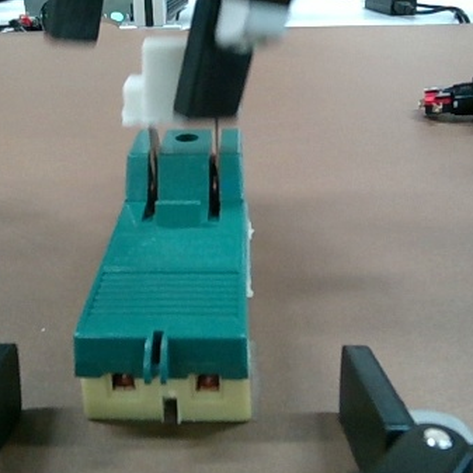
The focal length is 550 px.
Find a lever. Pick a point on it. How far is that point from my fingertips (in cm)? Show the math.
Where the fingertips would meet: pixel (182, 377), depth: about 16.4 cm
Lever: pixel (160, 83), depth: about 18.8 cm
Ahead = object depth - fingertip depth = 18.8 - 16.4 = 2.4 cm
Right of the fingertips: about -0.9 cm
Down from the fingertips: about -9.3 cm
Total distance = sqrt(ahead^2 + right^2 + down^2) = sqrt(2.4^2 + (-0.9)^2 + (-9.3)^2) = 9.6 cm
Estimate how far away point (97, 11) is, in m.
0.230
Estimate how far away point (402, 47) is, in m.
0.593
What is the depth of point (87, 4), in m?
0.227
